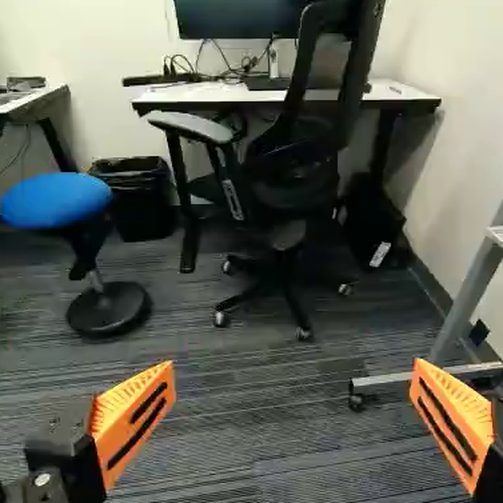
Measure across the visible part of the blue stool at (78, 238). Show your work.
True size ≈ 60.0 cm
Edges: (38, 175), (133, 325)
Size in pixels = √((133 − 38)² + (325 − 175)²) = 178 px
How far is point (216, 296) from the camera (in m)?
1.495
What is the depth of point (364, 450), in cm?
96.3
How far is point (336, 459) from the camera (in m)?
0.940
